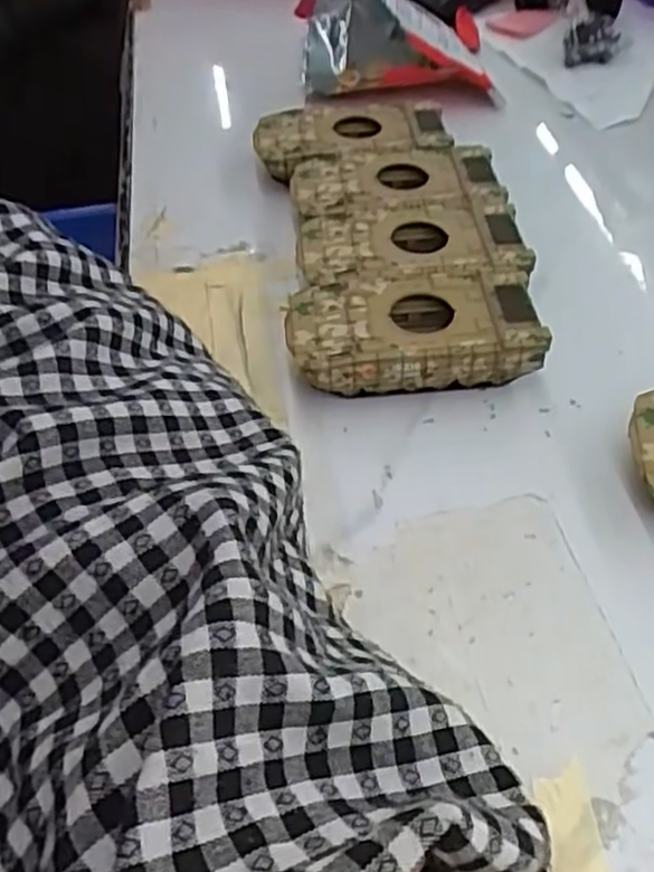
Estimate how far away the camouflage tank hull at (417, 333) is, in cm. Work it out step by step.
Edge pixels: (288, 350), (551, 331)
Physical size ≈ 10.5 cm
Size in pixels = √((551 − 288)² + (350 − 331)²) = 264 px
Focal length ≈ 800 px
Distance from the camera = focal length × physical size ÷ size in pixels = 800 × 10.5 ÷ 264 = 31.8 cm
